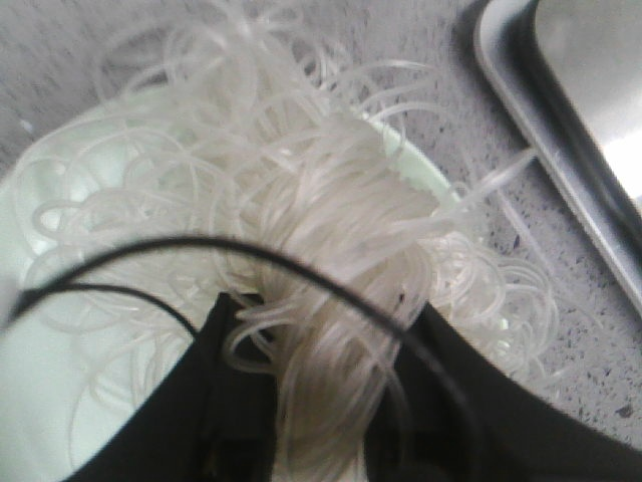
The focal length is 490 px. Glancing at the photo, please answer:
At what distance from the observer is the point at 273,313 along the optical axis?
0.10 metres

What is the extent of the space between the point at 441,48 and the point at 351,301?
154mm

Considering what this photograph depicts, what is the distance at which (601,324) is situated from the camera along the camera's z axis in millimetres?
214

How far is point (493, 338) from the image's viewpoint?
188 millimetres

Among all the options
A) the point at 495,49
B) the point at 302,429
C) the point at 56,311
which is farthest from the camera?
the point at 495,49

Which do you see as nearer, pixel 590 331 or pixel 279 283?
pixel 279 283

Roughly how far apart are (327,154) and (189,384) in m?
0.06

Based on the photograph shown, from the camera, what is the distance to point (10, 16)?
0.595 ft

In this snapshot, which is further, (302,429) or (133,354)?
(133,354)

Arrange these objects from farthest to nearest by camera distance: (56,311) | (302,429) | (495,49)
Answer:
(495,49)
(56,311)
(302,429)

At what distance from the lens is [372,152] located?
124 mm

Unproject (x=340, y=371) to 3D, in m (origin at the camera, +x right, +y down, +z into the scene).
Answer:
(0.003, 0.028, 0.091)

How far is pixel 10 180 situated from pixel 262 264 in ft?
0.37

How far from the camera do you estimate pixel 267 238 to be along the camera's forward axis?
11.2 centimetres

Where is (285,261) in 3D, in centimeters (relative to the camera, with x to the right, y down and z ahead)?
(-0.8, 0.9, 10.3)

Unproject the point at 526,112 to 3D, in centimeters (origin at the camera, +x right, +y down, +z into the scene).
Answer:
(8.1, -4.2, 19.7)

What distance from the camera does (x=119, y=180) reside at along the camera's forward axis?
0.550 feet

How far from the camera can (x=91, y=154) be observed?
16.9cm

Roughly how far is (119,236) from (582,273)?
0.615 feet

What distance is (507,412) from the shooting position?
73 mm

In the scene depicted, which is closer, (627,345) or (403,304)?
(403,304)

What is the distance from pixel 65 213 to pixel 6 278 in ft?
0.10

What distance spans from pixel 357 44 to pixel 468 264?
0.11 metres
